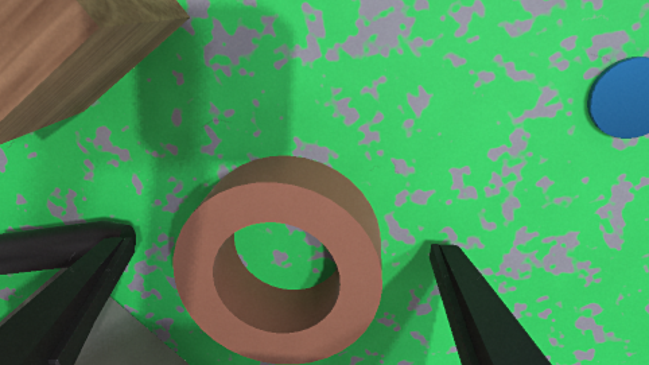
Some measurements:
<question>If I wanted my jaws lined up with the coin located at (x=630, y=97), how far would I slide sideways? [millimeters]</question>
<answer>right 83 mm</answer>
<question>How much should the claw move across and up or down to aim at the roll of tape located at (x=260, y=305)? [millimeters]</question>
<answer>left 6 mm, then down 16 mm</answer>
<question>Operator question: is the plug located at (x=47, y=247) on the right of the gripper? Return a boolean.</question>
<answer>false</answer>
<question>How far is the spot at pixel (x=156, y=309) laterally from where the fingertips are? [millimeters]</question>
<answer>left 41 mm</answer>
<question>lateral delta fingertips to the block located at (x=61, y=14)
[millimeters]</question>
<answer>left 32 mm</answer>
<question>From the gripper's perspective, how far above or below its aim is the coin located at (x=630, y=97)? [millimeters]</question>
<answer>up 41 mm</answer>
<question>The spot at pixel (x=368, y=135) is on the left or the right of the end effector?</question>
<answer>right</answer>
